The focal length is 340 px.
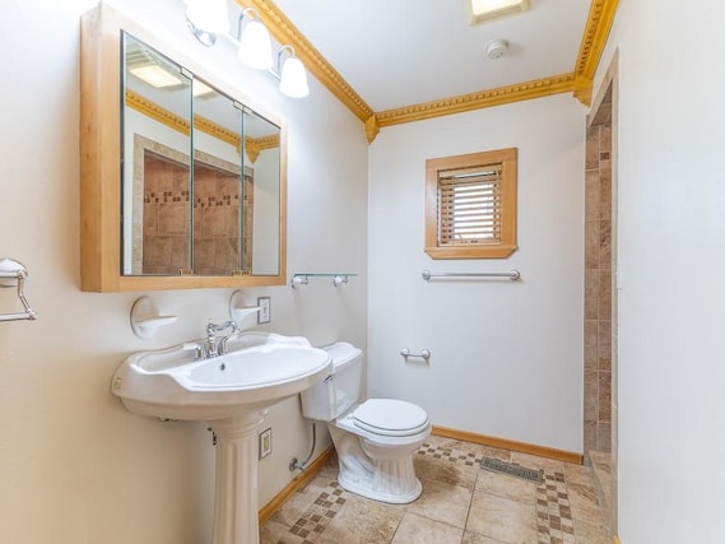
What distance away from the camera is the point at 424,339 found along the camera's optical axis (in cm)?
238

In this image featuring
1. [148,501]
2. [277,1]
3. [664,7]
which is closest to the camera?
[664,7]

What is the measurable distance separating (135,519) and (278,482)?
696 mm

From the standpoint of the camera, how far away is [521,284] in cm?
211

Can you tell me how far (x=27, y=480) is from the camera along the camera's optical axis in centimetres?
86

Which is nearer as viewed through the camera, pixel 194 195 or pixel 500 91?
pixel 194 195

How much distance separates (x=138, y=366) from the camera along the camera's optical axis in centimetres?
103

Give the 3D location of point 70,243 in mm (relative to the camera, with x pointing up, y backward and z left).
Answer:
(76, -938, 779)

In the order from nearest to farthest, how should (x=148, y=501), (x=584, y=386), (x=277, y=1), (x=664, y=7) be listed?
(x=664, y=7)
(x=148, y=501)
(x=277, y=1)
(x=584, y=386)

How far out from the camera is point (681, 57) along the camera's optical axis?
30.6 inches

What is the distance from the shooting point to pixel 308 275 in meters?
1.86

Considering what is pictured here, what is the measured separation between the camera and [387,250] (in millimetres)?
2509

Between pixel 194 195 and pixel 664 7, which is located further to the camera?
pixel 194 195

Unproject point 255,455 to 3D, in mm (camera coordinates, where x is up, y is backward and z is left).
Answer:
(-665, -1237, 384)

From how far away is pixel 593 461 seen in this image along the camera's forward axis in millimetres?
1809

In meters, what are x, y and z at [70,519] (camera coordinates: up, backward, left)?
(-0.66, -0.94, 0.78)

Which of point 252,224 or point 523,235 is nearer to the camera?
point 252,224

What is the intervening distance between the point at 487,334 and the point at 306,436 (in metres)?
1.29

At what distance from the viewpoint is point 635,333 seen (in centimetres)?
112

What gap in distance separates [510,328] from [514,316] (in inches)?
3.1

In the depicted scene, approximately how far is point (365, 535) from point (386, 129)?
2.48 m

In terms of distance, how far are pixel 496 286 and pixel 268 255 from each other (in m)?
1.46

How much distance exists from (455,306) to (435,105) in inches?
55.3
